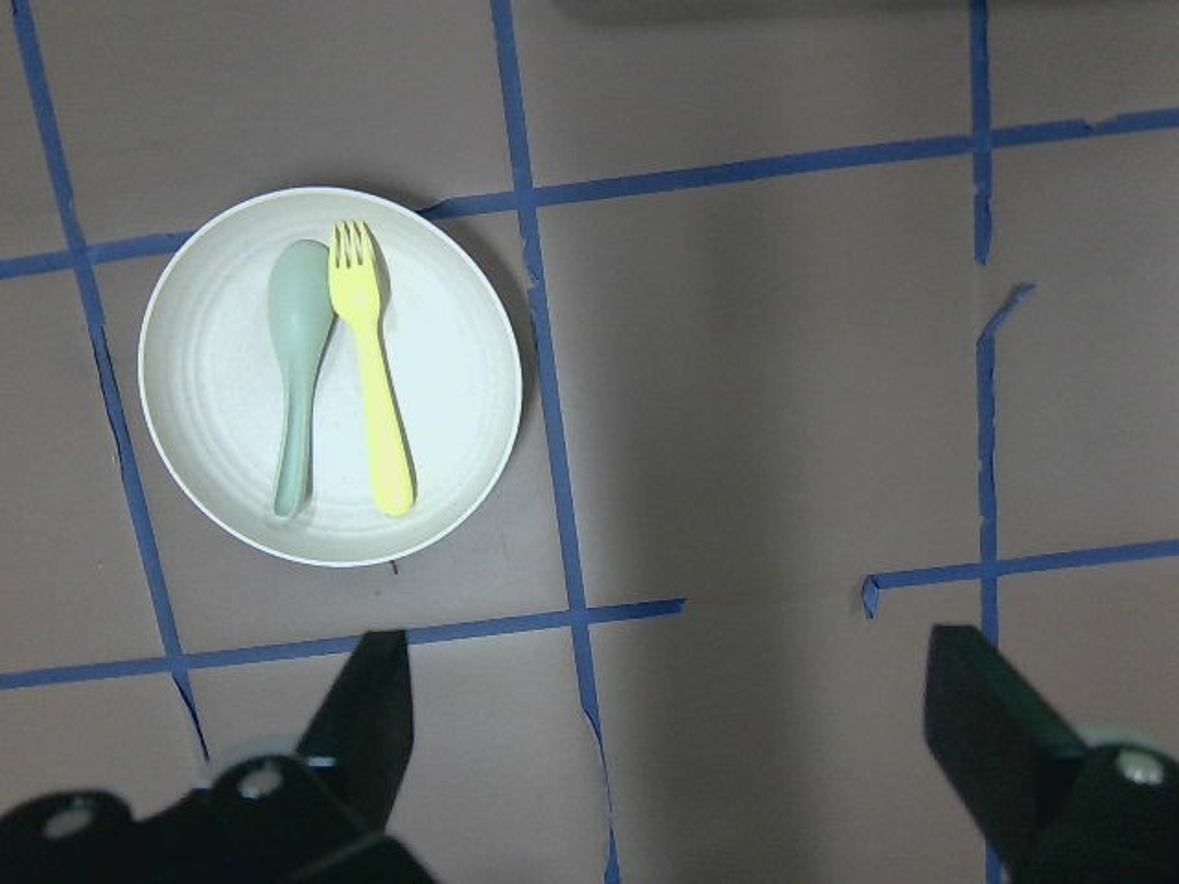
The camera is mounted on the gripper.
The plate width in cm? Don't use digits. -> twenty centimetres
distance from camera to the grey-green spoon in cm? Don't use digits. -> forty-five centimetres
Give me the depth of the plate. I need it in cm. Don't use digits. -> forty-seven centimetres
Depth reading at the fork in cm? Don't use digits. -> forty-five centimetres
